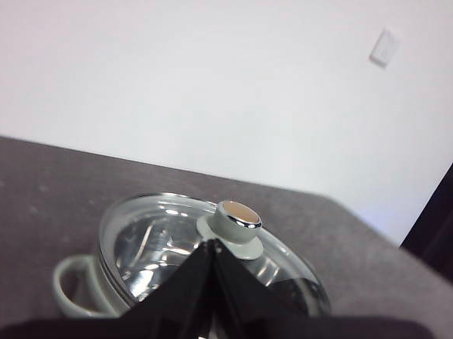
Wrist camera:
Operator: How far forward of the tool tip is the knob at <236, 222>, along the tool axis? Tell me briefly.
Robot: About 169 millimeters.
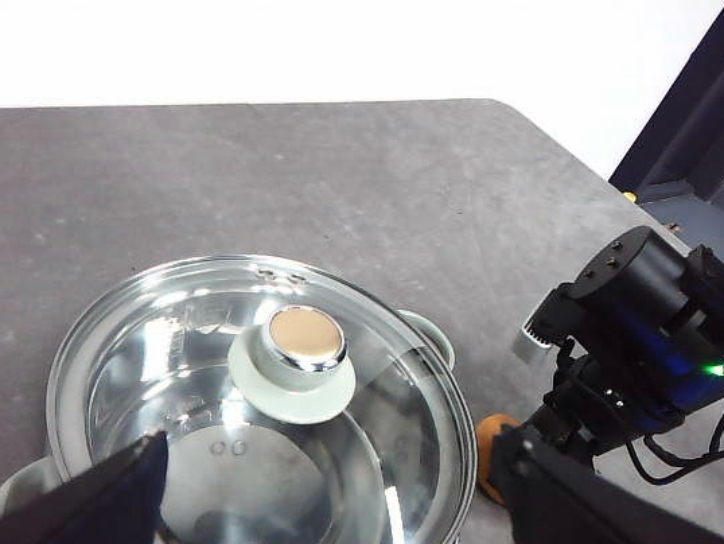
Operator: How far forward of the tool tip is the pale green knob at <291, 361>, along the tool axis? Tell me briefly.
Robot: About 159 millimeters.
